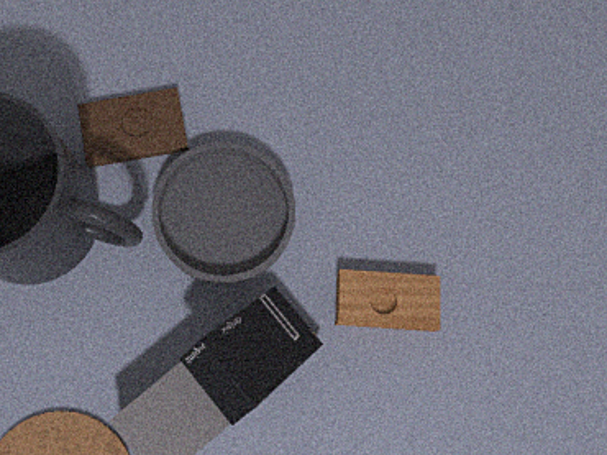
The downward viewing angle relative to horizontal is 77°.
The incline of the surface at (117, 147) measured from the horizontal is 0°.
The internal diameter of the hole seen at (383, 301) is 0.6 inches.
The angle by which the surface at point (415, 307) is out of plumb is 90°.
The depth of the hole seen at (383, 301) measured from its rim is 0.2 inches.
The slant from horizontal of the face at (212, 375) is 45°.
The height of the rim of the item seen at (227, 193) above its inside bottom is 0.5 inches.
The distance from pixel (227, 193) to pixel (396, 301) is 4.8 inches.
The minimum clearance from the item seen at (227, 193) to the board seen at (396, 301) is 1.4 inches.
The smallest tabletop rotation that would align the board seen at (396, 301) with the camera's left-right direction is 3°.
